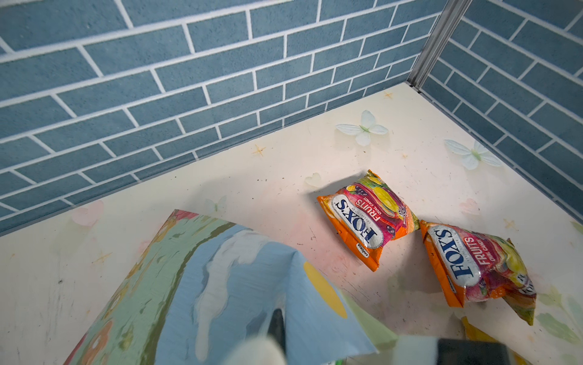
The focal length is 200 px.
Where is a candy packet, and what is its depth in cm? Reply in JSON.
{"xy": [371, 218], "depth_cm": 31.6}
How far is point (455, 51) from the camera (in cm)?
51.0
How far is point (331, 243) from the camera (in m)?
0.352
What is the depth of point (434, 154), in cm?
45.0
